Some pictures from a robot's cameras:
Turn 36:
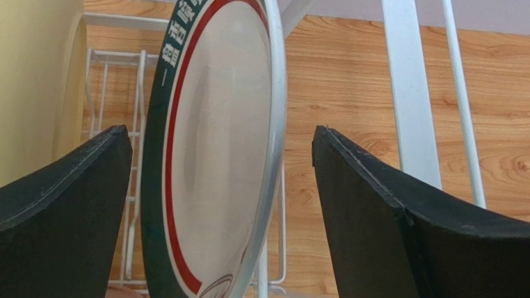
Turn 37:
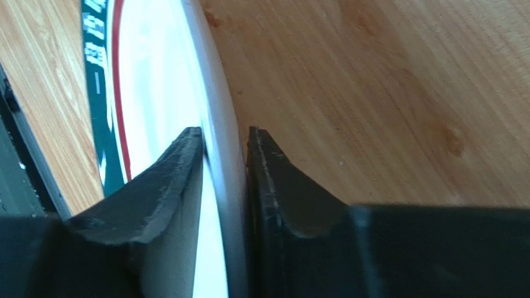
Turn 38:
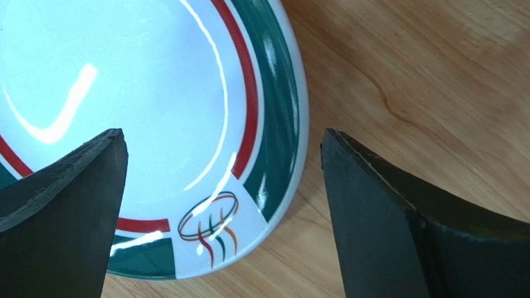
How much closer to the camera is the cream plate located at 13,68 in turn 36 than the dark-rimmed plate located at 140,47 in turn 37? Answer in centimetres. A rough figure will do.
5 centimetres
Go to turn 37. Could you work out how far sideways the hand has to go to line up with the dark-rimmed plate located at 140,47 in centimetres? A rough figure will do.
4 centimetres left
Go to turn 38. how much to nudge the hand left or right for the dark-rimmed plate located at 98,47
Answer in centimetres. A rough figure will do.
5 centimetres left
